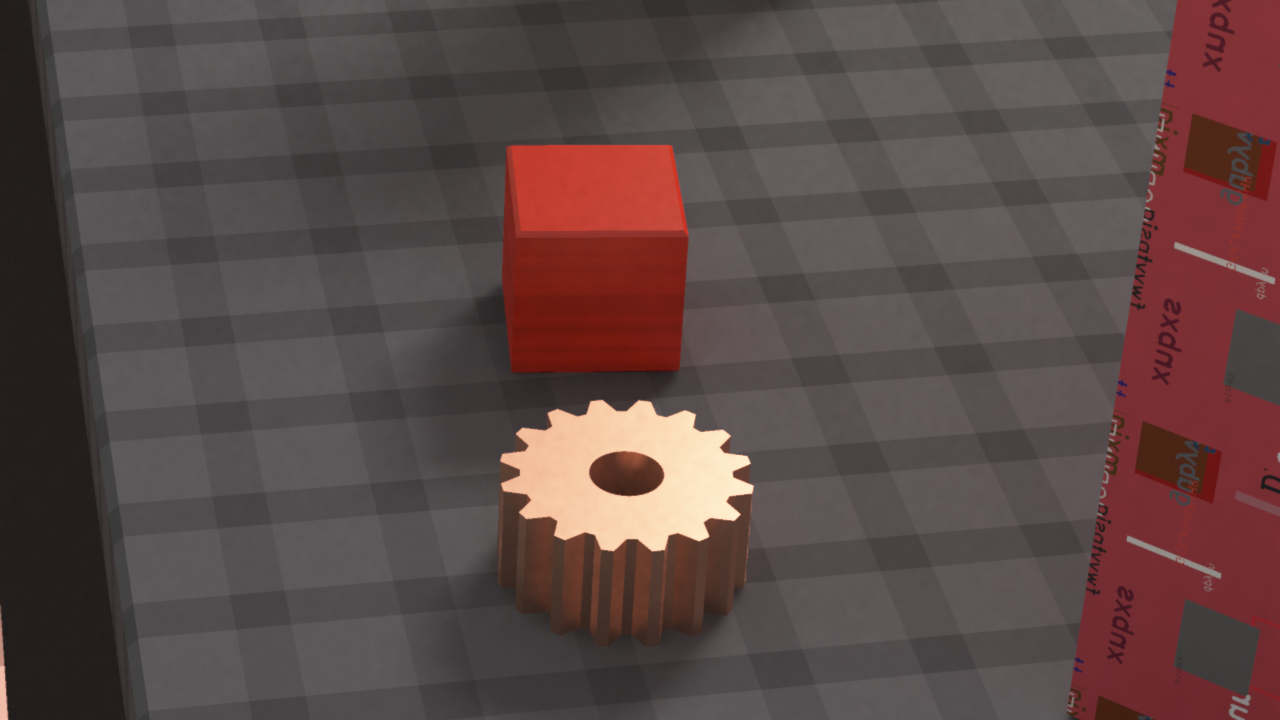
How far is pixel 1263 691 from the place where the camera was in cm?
58.4

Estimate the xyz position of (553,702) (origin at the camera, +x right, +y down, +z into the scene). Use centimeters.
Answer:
(-1.5, 5.8, 60.7)

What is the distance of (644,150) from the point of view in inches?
27.34

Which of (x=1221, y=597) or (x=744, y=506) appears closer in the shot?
(x=1221, y=597)

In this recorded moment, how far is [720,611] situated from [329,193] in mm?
155

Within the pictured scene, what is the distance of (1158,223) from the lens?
55.2 cm

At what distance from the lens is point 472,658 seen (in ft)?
2.021

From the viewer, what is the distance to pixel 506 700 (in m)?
0.607

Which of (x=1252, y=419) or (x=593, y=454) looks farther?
(x=593, y=454)

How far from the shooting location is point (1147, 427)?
1.876 feet

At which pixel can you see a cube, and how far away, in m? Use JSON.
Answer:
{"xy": [593, 258], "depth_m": 0.672}

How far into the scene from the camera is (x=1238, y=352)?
0.555 metres

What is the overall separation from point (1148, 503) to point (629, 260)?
134mm

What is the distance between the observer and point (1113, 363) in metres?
0.700

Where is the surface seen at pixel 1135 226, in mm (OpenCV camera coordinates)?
(103, -28, 742)

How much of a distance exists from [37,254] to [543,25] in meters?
0.503

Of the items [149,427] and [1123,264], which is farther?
[1123,264]

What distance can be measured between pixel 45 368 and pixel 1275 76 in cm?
82.4
